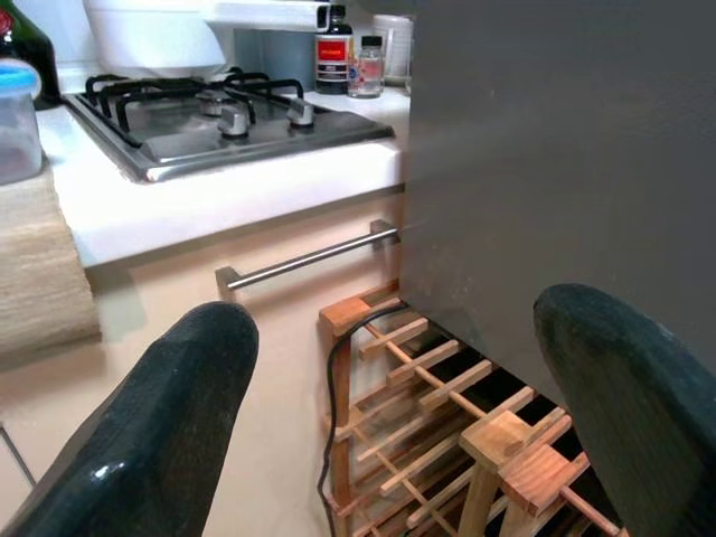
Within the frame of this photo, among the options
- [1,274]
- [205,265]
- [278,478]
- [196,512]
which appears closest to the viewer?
[196,512]

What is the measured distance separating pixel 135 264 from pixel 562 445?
37.2 centimetres

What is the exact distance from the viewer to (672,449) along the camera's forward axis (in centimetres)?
6.3

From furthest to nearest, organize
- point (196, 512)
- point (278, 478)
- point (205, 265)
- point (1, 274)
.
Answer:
point (278, 478) > point (205, 265) > point (1, 274) > point (196, 512)

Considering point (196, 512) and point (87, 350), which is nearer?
point (196, 512)

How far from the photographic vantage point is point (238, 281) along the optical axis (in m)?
0.399

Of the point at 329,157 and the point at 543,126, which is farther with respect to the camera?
the point at 329,157

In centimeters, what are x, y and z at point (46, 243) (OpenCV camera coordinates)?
(-20.4, -1.6, 29.2)

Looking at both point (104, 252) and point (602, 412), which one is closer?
point (602, 412)

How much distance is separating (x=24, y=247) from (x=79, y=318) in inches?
2.23

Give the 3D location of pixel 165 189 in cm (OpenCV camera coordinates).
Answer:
(-15.9, -6.4, 36.7)

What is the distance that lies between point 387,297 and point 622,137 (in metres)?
0.307

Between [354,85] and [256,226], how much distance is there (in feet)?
1.495

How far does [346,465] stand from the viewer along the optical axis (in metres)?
0.634

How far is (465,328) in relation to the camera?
1.499 ft

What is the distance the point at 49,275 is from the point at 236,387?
26.8 centimetres

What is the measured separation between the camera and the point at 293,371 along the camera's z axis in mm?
520

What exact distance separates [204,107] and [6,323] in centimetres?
33.6

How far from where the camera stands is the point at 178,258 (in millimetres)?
370

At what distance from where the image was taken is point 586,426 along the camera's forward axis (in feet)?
0.273

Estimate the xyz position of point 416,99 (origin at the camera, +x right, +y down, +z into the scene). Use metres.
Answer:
(0.050, -0.154, 0.414)

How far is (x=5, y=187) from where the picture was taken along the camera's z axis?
1.183 ft

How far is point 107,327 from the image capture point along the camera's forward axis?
0.357 meters
